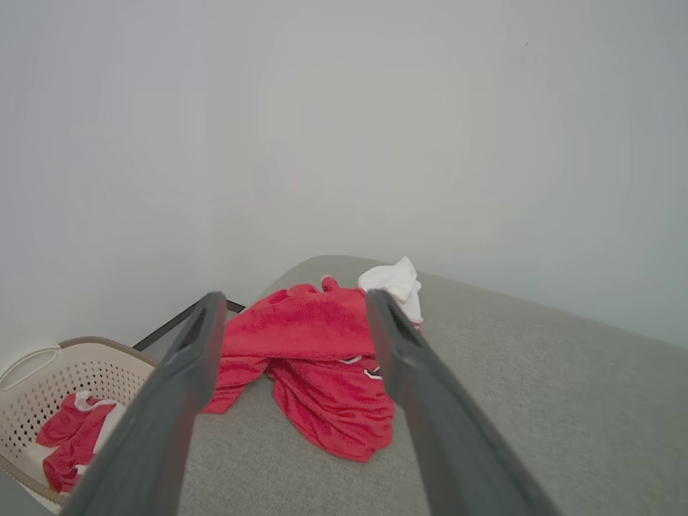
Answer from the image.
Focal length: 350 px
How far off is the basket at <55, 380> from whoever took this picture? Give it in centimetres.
51.3 cm
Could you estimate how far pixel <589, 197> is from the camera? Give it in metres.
0.589 m
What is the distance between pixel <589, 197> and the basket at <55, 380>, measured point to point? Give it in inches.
35.7 in
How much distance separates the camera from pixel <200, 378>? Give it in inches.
2.9 in
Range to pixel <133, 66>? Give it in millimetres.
580 mm
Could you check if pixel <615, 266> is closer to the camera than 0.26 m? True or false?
False
